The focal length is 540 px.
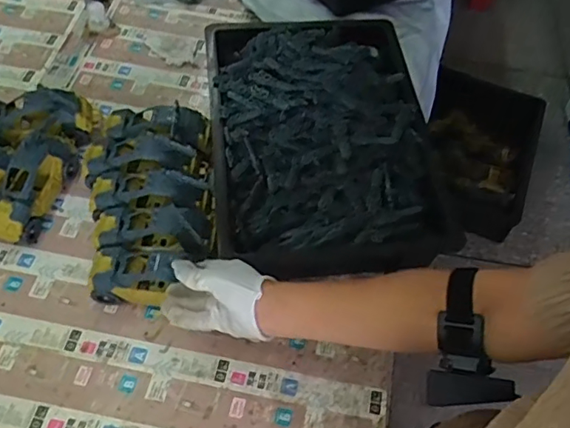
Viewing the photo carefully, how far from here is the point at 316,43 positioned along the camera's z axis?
0.752 metres

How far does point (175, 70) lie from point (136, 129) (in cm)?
18.0

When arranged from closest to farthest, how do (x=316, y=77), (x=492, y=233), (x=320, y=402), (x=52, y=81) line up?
(x=320, y=402)
(x=316, y=77)
(x=52, y=81)
(x=492, y=233)

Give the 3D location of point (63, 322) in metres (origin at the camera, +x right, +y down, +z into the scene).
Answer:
(-0.279, 0.136, 0.682)

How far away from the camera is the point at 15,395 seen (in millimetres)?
633

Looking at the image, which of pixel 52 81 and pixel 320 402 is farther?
pixel 52 81

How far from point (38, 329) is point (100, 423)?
146mm

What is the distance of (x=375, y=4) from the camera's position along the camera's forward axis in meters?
0.909

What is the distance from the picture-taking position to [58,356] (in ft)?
2.166

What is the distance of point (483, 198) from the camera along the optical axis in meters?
1.481

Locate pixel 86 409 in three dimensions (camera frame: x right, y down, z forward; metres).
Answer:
(-0.231, 0.227, 0.627)

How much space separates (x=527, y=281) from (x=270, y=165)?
1.275ft

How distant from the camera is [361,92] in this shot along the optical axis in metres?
0.726

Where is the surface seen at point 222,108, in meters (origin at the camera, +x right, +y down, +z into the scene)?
(-0.087, -0.146, 0.752)

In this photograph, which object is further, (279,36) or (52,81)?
(52,81)

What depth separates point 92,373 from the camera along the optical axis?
65.0 centimetres

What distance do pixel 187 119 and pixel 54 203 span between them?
0.225 m

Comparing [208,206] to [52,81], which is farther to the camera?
[52,81]

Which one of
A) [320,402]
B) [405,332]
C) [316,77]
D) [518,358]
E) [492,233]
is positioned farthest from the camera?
[492,233]

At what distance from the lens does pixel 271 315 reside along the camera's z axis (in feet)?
1.718

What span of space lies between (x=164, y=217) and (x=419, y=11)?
600mm

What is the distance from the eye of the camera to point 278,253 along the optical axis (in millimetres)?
665

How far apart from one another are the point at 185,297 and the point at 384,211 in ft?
0.877
